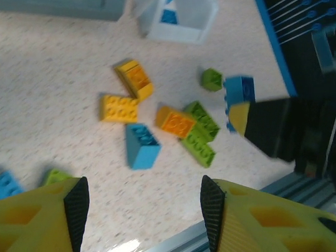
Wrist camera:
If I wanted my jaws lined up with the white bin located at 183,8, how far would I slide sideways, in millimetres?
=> right 68
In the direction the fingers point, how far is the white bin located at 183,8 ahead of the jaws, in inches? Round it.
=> 16
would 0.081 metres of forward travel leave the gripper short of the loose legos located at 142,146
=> Yes
